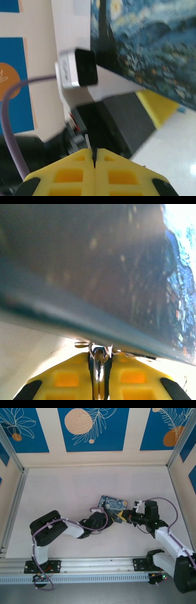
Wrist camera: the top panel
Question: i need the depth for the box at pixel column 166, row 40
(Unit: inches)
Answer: 4.4 in.

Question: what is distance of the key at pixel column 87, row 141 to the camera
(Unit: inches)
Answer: 6.1 in.

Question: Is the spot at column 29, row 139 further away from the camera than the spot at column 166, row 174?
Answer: No.

